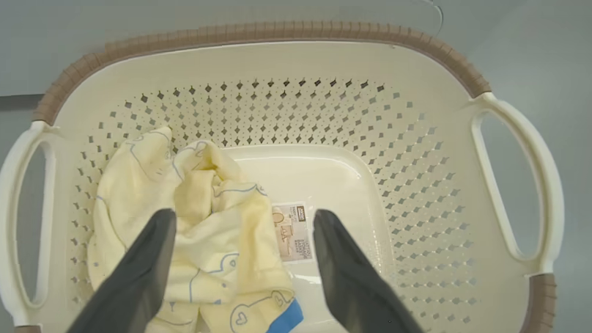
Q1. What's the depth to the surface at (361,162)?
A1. 0.385 metres.

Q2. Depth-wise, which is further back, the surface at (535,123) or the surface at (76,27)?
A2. The surface at (535,123).

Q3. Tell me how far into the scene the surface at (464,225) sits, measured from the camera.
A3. 0.275 metres.

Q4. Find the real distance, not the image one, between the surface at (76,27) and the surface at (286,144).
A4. 0.217 metres.

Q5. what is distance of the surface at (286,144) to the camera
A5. 0.379 metres.

